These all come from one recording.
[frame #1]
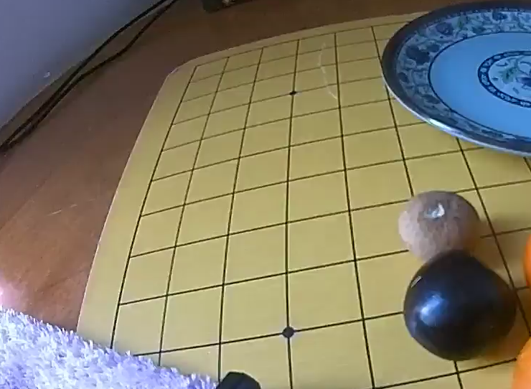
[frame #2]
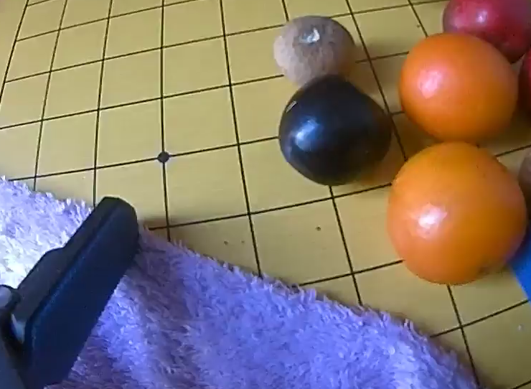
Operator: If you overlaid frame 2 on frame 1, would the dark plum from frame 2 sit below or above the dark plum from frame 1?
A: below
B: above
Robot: B
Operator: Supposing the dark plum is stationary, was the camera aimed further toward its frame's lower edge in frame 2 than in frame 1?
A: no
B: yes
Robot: B
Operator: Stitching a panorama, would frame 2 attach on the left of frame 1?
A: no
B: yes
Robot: A
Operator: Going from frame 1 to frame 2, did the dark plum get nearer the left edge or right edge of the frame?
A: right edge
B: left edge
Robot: B
